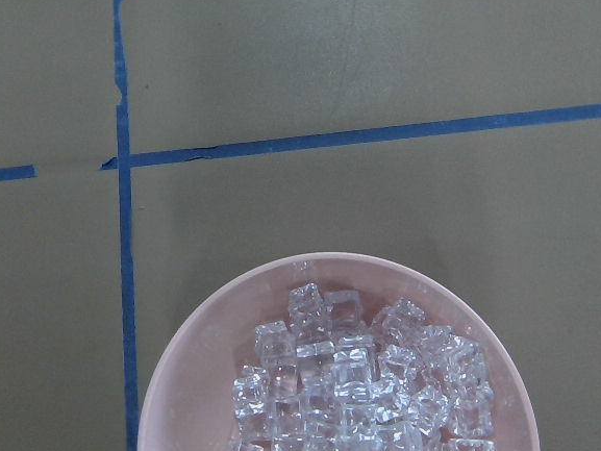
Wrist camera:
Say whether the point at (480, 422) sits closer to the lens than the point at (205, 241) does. Yes
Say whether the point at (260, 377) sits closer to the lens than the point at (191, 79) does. Yes
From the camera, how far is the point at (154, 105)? 14.8 inches
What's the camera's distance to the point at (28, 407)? 14.3 inches
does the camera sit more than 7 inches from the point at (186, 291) Yes
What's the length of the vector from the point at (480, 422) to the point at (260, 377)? 5.3 inches
